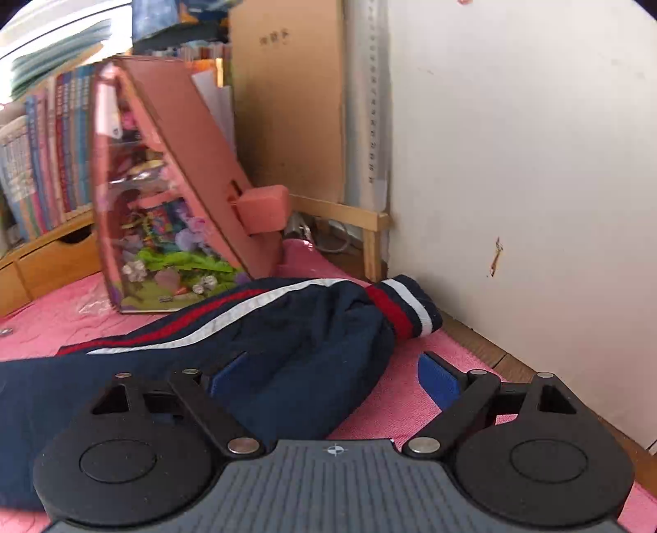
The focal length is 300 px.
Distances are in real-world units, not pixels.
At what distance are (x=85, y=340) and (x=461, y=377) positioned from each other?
0.331m

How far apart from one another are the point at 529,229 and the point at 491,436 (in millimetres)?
152

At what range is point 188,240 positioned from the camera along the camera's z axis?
9.26 inches

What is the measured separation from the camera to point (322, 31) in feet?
0.691

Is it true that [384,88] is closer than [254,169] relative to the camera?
Yes

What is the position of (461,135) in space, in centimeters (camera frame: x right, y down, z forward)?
(8.6, -9.9, 18.0)

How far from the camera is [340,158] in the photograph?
262 mm

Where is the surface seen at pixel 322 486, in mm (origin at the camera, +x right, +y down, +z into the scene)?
(-2, 36, 46)

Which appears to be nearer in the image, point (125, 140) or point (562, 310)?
point (562, 310)

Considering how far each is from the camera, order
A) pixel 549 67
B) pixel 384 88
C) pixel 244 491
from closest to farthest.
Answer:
pixel 244 491 < pixel 549 67 < pixel 384 88

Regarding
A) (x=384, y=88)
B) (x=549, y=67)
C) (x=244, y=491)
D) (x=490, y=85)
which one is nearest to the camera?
(x=244, y=491)

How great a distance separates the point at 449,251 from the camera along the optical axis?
8.91 inches

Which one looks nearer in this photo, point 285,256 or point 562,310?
point 562,310

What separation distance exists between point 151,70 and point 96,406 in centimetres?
24.6

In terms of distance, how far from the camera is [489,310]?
0.208m

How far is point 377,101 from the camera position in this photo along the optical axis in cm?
22.2

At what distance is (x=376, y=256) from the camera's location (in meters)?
0.287

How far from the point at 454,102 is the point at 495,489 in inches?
8.40

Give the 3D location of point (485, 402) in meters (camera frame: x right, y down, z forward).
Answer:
(0.041, 0.033, 0.072)

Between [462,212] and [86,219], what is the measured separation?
45.6cm

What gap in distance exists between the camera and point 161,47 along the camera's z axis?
0.272 metres

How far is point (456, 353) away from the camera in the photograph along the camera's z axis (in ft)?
0.667

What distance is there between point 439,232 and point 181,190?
201 mm
